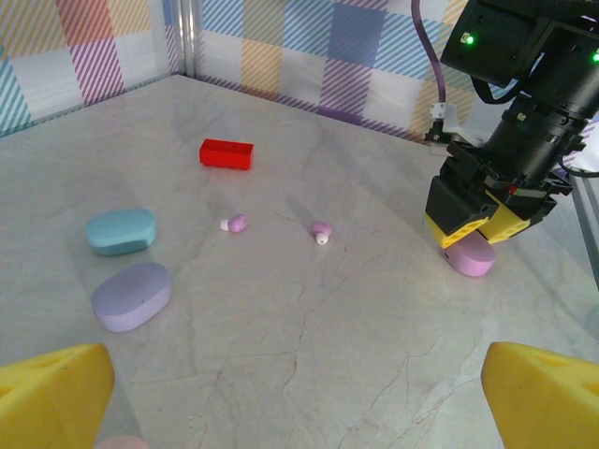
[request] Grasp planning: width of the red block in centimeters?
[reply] 3.4
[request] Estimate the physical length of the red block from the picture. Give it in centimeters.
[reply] 6.5
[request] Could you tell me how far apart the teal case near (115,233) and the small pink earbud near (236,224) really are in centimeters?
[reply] 10.9
